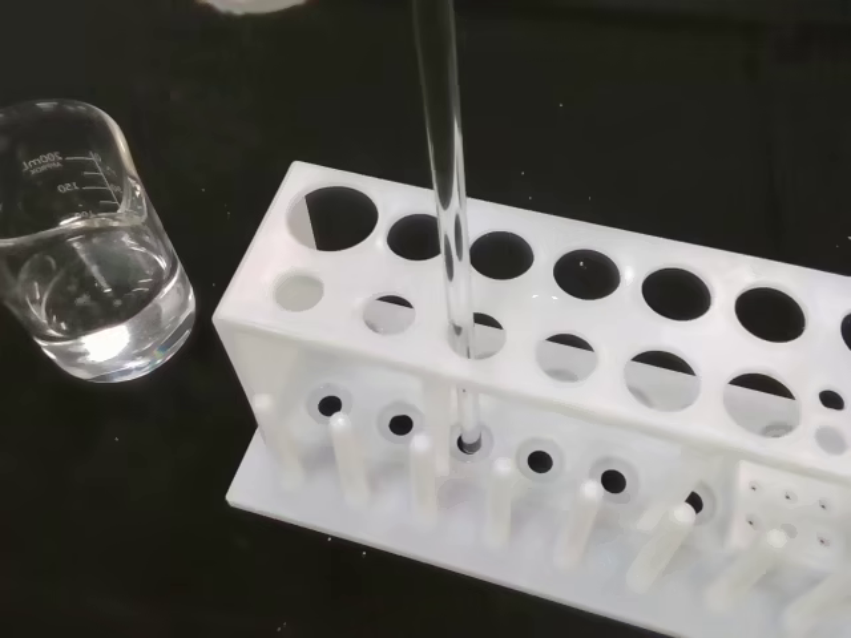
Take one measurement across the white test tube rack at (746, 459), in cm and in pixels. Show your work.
True size: about 13.1 cm
Edge pixels: (509, 586), (585, 223)
Apparent size = sqrt((585 - 509)^2 + (586 - 223)^2) = 371 px
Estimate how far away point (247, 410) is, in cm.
33.4
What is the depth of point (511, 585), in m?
0.291
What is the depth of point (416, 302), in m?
0.255
